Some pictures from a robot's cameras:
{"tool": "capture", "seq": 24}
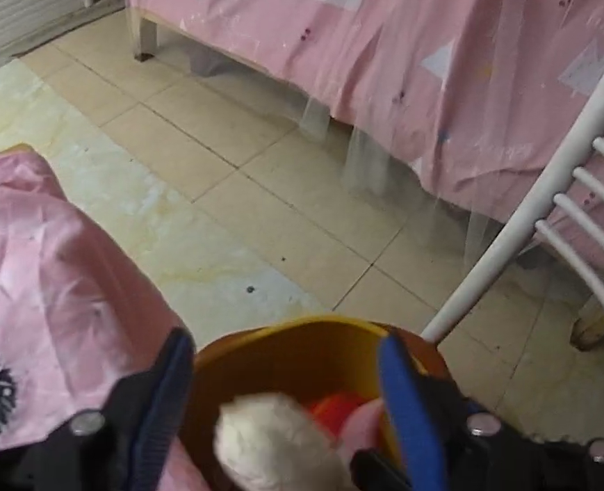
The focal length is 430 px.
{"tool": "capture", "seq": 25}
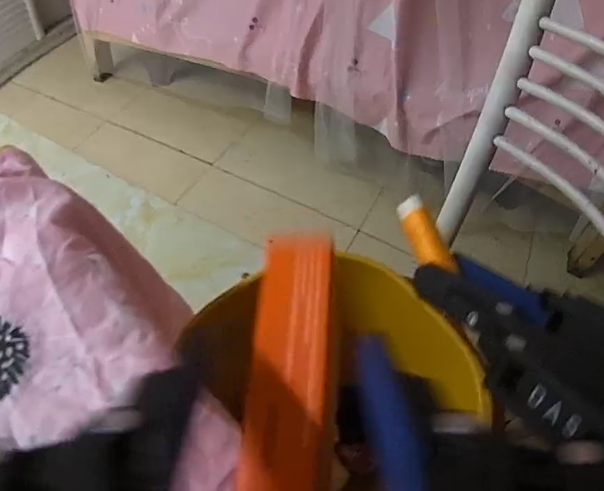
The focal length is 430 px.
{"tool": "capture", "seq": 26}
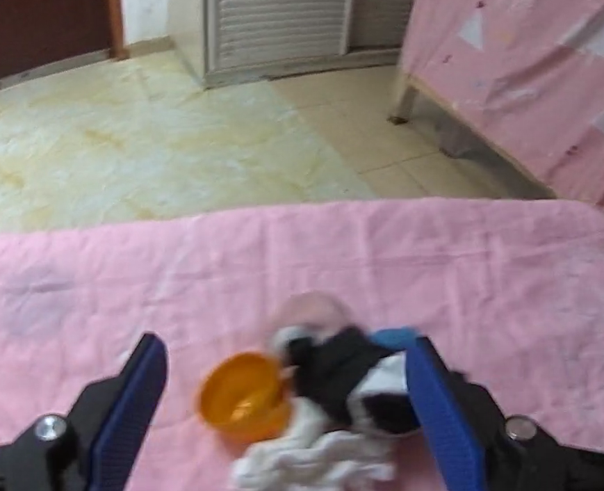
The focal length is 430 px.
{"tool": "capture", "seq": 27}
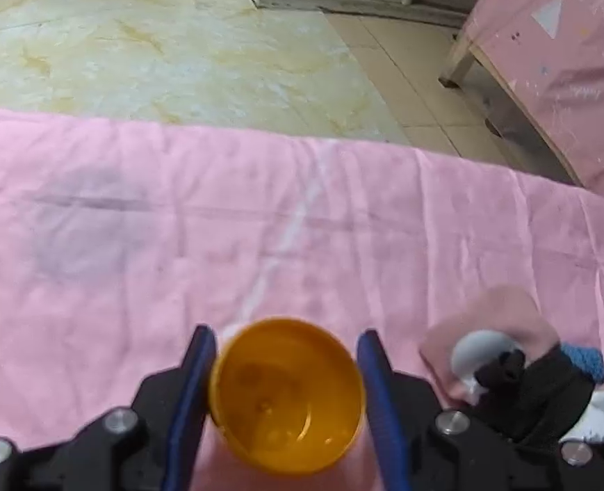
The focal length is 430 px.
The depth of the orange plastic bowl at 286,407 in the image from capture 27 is 11.8 centimetres.
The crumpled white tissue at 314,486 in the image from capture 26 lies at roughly 15.5 centimetres from the camera.
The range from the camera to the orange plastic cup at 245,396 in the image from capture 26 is 18.0 centimetres.
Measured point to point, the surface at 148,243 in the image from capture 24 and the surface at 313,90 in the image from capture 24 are 61.6 centimetres apart.
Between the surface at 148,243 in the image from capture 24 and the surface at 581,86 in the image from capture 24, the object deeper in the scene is the surface at 148,243 in the image from capture 24.
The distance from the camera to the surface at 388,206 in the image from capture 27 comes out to 18.8 centimetres.
